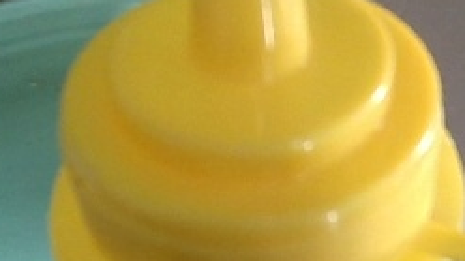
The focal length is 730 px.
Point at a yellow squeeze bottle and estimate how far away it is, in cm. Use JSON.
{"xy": [259, 154], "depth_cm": 11.7}
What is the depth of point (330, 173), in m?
0.119
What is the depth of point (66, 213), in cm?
12.8
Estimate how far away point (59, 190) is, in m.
0.131
